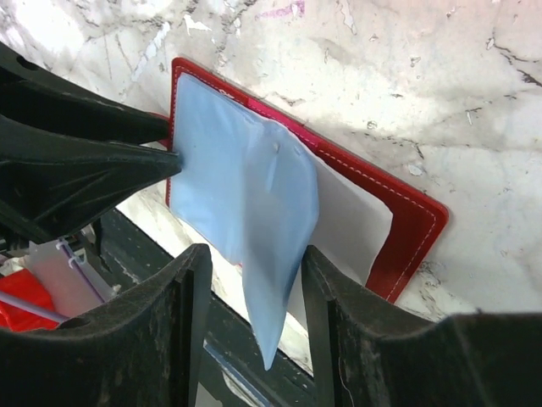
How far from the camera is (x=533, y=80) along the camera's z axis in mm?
103

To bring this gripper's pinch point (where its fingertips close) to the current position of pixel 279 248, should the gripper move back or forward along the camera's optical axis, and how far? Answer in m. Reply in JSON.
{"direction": "forward", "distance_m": 0.029}

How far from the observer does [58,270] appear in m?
0.586

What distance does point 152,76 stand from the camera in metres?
0.224

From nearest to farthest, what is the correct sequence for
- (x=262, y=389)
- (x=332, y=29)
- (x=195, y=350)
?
1. (x=195, y=350)
2. (x=332, y=29)
3. (x=262, y=389)

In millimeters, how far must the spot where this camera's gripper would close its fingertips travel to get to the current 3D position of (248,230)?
43

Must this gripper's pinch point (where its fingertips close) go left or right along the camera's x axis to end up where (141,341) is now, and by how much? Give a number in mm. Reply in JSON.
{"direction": "left", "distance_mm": 17}

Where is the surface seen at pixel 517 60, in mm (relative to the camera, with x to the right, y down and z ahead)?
(70, -41, 104)

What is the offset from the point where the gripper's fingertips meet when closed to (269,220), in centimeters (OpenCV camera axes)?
(0.6, -1.1, 3.0)

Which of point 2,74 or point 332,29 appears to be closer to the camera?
point 332,29

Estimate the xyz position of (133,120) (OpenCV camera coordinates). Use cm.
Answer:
(-7.8, -4.7, 20.6)

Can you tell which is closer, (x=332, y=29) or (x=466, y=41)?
(x=466, y=41)

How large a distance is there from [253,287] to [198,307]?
3.26 inches

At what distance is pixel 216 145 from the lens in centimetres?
19.4

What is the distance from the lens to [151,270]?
335 millimetres

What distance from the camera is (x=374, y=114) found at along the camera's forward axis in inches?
5.44

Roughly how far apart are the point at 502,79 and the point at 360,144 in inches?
2.06

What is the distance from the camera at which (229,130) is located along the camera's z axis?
0.601 ft

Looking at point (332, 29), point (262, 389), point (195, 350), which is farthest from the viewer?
point (262, 389)

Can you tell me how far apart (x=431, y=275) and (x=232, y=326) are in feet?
0.548

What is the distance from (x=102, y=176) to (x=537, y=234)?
0.189m

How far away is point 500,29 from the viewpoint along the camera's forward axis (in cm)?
10.4

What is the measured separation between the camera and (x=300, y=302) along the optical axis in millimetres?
204

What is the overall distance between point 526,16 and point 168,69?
0.566ft

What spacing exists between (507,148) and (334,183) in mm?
66

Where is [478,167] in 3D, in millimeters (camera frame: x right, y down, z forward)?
(68, -12, 120)

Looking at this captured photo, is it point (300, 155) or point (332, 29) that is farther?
point (300, 155)
